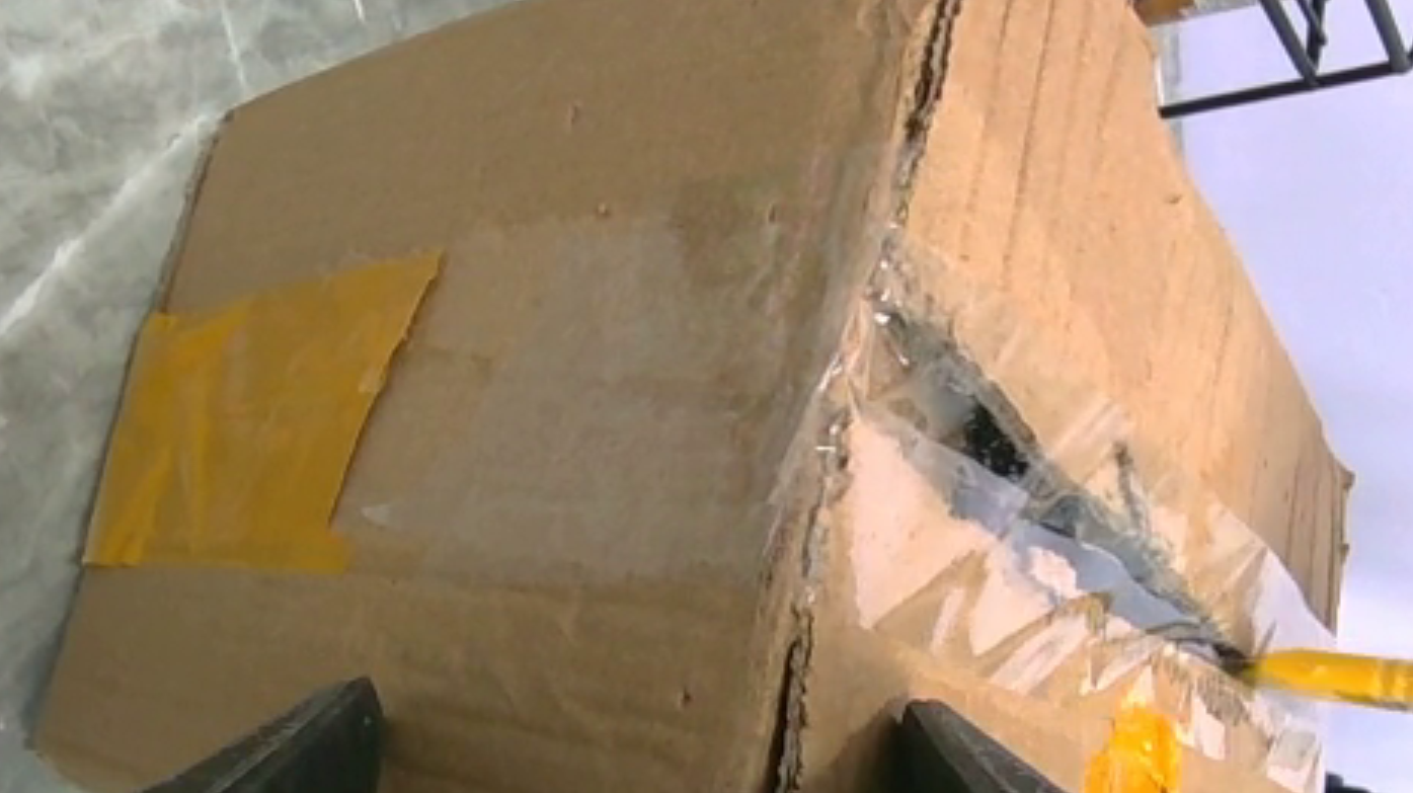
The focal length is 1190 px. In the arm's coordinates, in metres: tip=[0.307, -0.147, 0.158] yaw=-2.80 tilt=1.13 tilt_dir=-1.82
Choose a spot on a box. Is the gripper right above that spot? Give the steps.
Box: at (560, 445)
Going straight down, the gripper lands at: (632, 717)
Gap right in the picture ≈ -0.007 m
Gap up in the picture ≈ 0.033 m
Picture right, in the arm's axes = (cos(yaw), sin(yaw)) = (cos(-2.80), sin(-2.80)) = (-0.942, -0.335)
Picture up, in the arm's axes = (-sin(yaw), cos(yaw)) = (0.335, -0.942)
Move = gap right × picture right + gap up × picture up = -0.007 × (-0.942, -0.335) + 0.033 × (0.335, -0.942) = (0.018, -0.029) m
Goal = tip + move = (0.307, -0.147) + (0.018, -0.029) = (0.325, -0.176) m
Distance to move = √(0.018² + (-0.029)²) = 0.034 m
Lined up (within 0.02 m)? 0.034 ≥ 0.02, so no
